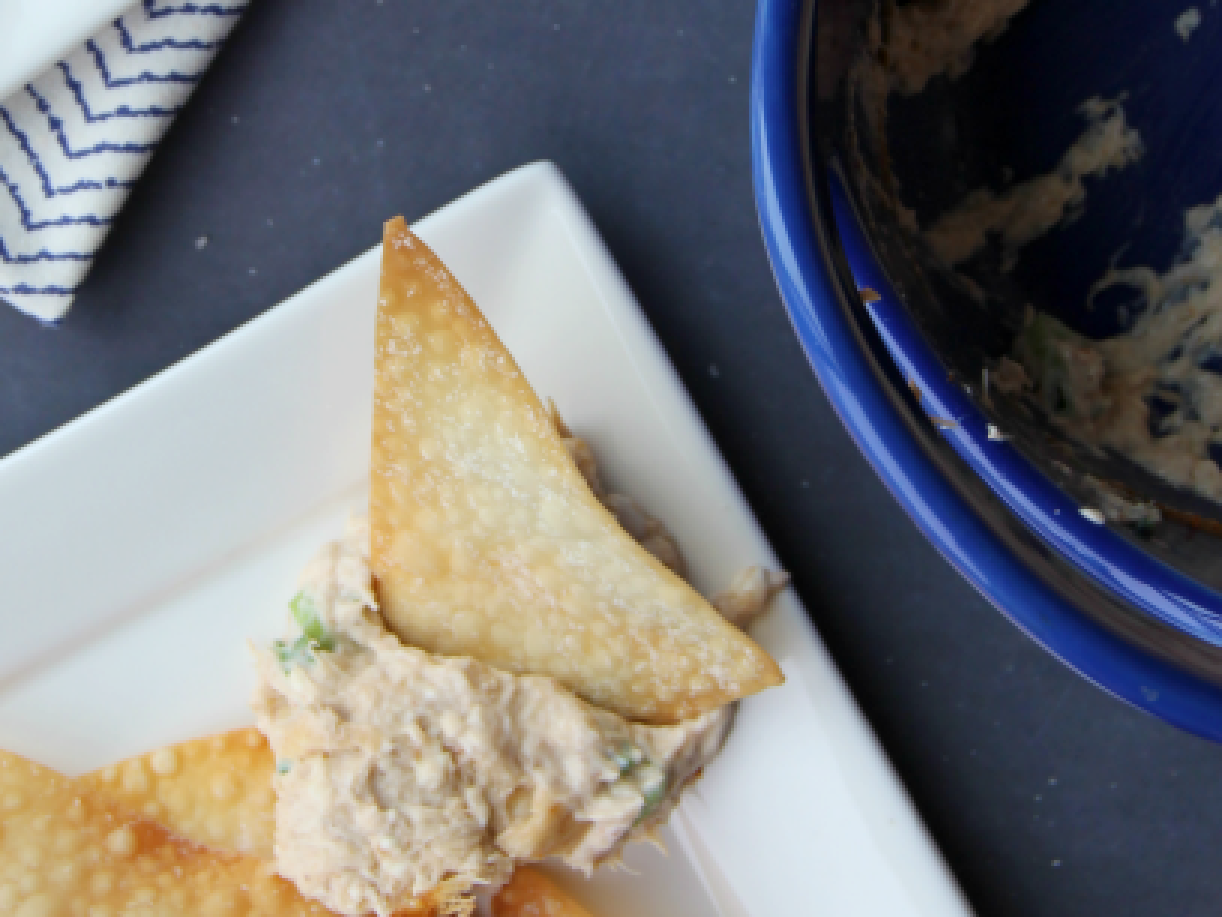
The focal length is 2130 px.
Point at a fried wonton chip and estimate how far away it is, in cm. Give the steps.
Pixel: (516, 525)
Edge pixels: (384, 232), (666, 717)
Apparent size = sqrt((666 - 384)^2 + (717 - 232)^2) = 561 px
Actual size: about 10.3 cm
Distance from the camera = focal length * actual size / apparent size = 2130 * 10.3 / 561 = 39.1 cm
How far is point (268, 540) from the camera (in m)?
0.424
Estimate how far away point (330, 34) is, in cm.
42.8
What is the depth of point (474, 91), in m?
0.430
